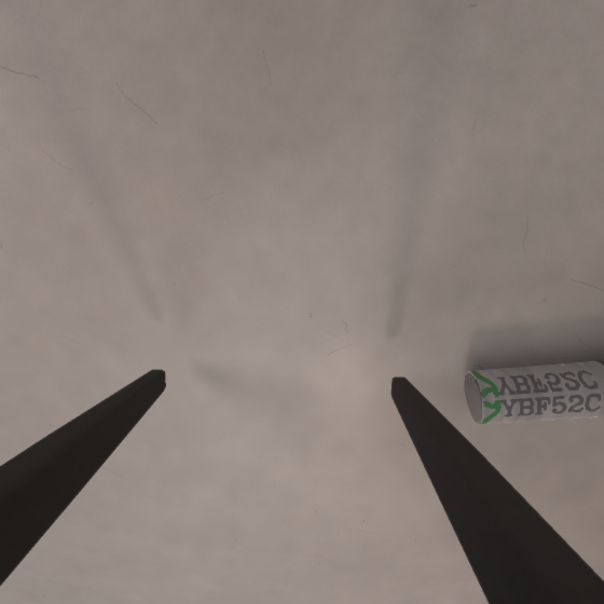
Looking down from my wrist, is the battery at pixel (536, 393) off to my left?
no
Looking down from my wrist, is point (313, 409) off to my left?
no
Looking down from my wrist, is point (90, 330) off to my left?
yes
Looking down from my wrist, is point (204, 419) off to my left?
yes
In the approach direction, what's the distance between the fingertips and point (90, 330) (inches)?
0.5 inches
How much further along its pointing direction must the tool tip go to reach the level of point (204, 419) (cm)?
3.1 centimeters
